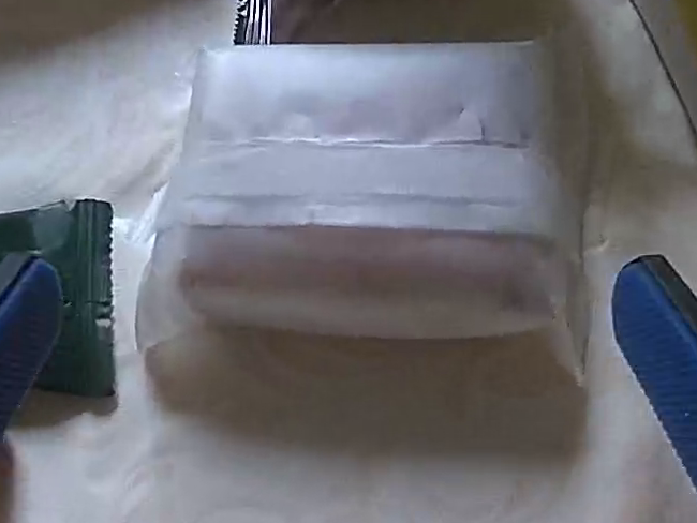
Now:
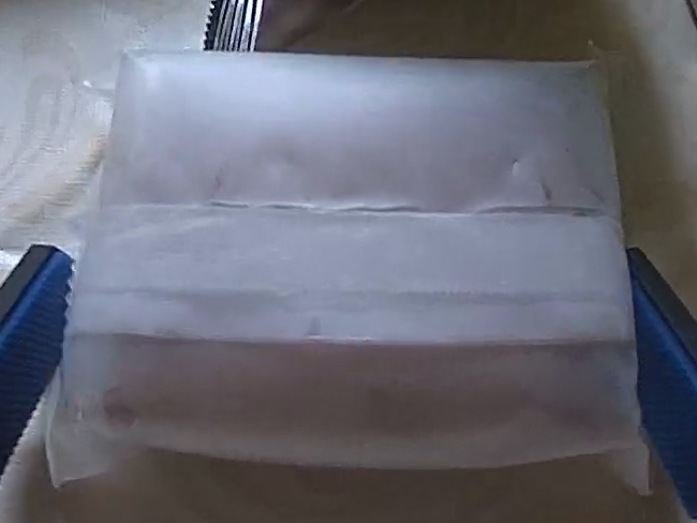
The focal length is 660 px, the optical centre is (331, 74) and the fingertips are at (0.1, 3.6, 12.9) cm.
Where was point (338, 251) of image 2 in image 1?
[337, 169]
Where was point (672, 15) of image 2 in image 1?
out of view
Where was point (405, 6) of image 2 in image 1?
[382, 3]
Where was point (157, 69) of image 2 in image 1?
[220, 56]
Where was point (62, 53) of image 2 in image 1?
[133, 72]
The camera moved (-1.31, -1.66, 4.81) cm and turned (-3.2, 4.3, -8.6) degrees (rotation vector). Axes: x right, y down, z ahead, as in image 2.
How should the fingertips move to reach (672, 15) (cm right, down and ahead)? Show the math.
In image 1: out of view, so can't triangulate
Depth ~ 15.4 cm
Right of the camera ~ 8.8 cm
Down from the camera ~ -1.5 cm
Offset = (right, down, depth) - fingertips = (8.8, -1.5, 15.4) - (0.1, 3.6, 12.9) = (8.7, -5.1, 2.5) cm
If I closed now, would that point be between the fingertips? no
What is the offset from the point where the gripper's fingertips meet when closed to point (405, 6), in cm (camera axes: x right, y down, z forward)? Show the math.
In image 1: (382, 3)
Lens distortion: small
Corrected for the turn = (382, 3) rotated by (3.2, -4.3, 8.6) degrees = (346, -29)
Shift in x = 346 - 405 = -59 px
Pixels from centre = 346 - 331 = 15 px
Depth = (focal length * move right - pixels from centre * move ahead) / shift = (660 * (-1.31) - 15 * 4.81) / (-59) = (-864.6 - 72.15) / (-59) = -936.75 / (-59) = 15.9 cm
Right of the camera = (x - centre x) * depth / focal length = (405 - 331) * 15.9 / 660 = 1.8 cm
Down from the camera = (y - centre y) * depth / focal length = (6 - 74) * 15.9 / 660 = -1.6 cm
Offset = (right, down, depth) - fingertips = (1.8, -1.6, 15.9) - (0.1, 3.6, 12.9) = (1.7, -5.2, 3.0) cm
If I closed now, would that point be between the fingertips? no
